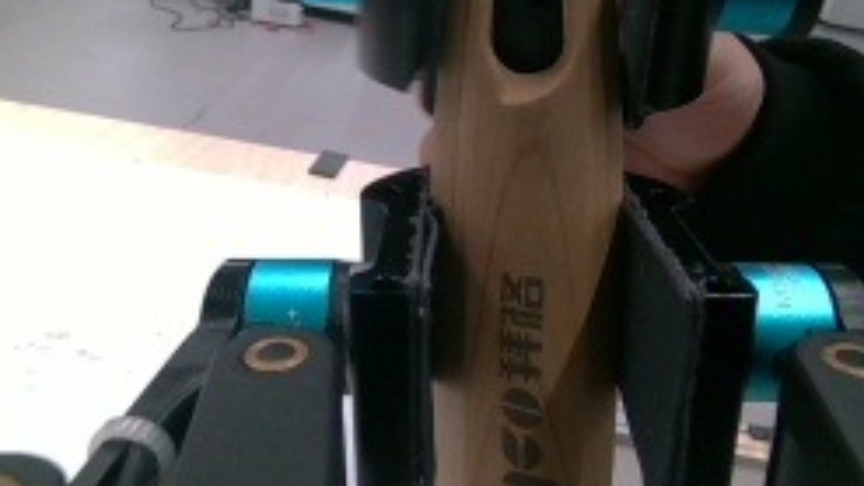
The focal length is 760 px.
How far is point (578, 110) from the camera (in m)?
0.083
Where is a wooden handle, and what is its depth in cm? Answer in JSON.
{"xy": [529, 176], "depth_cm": 8.3}
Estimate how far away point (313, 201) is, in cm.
49.6
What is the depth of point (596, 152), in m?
0.084
